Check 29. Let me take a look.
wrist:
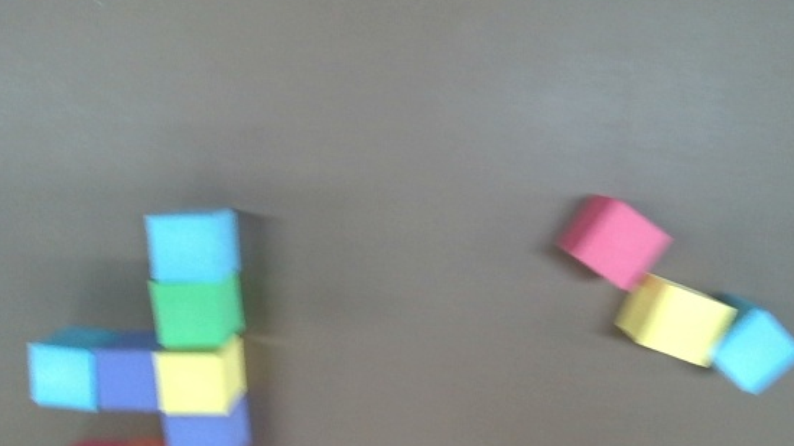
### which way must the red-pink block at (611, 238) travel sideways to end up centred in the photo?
left

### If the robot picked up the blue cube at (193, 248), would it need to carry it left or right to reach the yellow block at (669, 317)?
right

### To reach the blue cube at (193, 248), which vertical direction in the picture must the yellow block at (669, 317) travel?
up

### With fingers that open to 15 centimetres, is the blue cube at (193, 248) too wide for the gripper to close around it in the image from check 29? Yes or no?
no

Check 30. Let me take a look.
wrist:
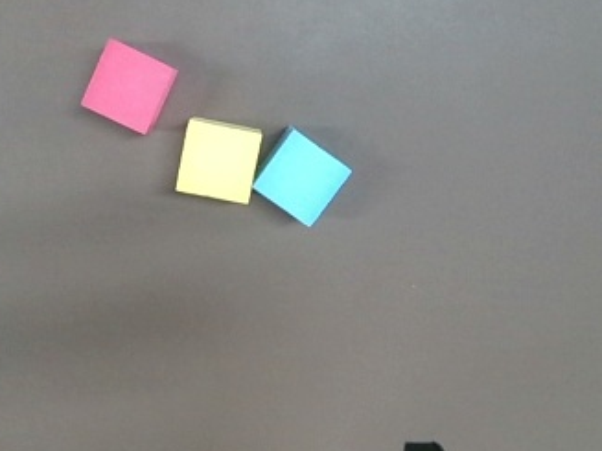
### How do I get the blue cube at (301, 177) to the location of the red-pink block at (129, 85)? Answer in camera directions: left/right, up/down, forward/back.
14.1 centimetres to the left / 7.5 centimetres up / 1.2 centimetres back

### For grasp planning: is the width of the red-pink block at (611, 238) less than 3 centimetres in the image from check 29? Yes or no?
no

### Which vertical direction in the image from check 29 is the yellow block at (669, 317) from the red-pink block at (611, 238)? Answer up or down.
down

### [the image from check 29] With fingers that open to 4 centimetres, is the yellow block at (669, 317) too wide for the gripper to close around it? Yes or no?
yes

